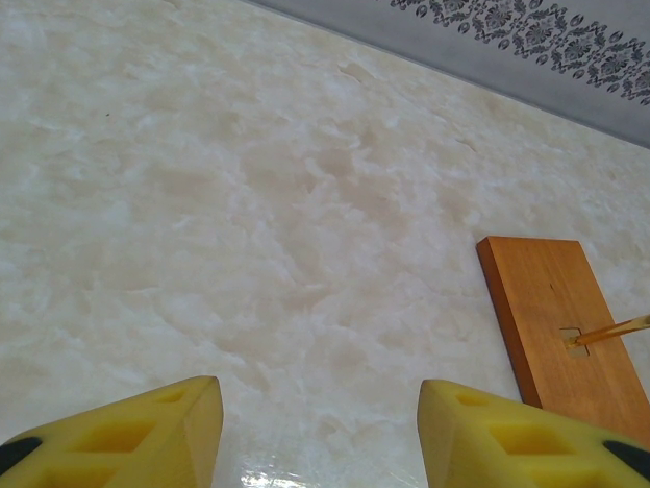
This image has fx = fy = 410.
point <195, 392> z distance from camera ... 80 millimeters.
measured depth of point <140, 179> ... 332 millimeters.
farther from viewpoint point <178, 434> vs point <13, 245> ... Point <13, 245>.
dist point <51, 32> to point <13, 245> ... 220 millimeters.
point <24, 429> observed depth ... 235 millimeters.
